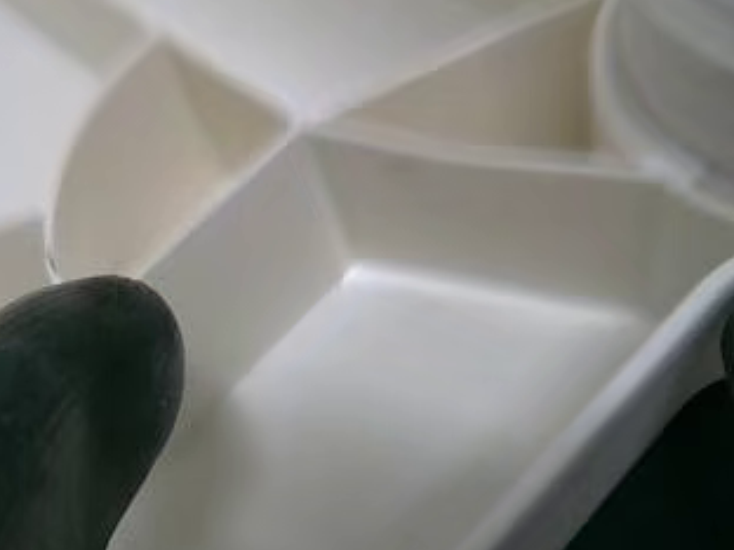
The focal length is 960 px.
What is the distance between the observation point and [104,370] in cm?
7.9

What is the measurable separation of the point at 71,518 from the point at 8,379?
0.012m

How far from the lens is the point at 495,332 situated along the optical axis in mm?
134

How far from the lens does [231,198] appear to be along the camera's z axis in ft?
0.475

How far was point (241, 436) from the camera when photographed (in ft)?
0.448

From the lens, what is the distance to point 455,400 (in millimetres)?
131

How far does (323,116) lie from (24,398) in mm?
81

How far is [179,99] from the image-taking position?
0.516ft

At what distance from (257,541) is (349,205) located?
50 mm

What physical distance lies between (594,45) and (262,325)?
6.1cm

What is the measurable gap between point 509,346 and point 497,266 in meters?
0.012

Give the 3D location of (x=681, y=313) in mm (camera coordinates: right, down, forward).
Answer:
(32, 4, 98)

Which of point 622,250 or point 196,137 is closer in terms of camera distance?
point 622,250

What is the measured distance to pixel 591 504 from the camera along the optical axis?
0.114 m

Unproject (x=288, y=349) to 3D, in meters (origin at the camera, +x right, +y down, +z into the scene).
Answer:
(-0.012, 0.011, 0.142)

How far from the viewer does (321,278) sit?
5.70 inches

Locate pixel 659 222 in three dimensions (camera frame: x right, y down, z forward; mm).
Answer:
(33, -6, 109)

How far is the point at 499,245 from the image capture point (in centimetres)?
13.4

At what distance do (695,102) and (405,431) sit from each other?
0.059 metres
